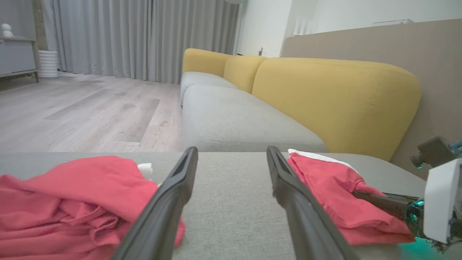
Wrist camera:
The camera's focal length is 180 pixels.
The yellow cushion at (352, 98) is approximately 16.3 inches in width.
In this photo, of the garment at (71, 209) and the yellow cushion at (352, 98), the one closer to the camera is the garment.
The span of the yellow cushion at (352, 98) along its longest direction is 43.6 inches.
